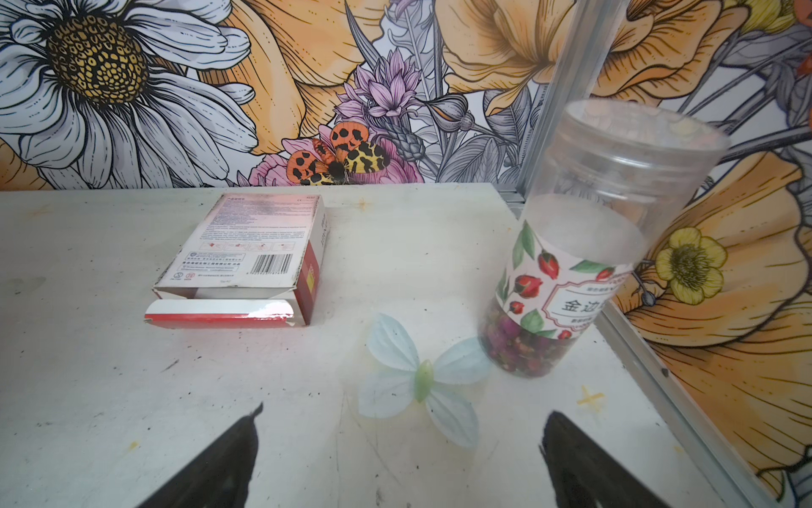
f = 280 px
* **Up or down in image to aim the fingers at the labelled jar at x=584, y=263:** Up
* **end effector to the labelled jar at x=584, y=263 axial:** 70 mm
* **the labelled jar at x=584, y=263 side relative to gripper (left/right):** Right
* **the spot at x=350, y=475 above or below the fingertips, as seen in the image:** Below
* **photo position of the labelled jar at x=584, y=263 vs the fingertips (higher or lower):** Higher
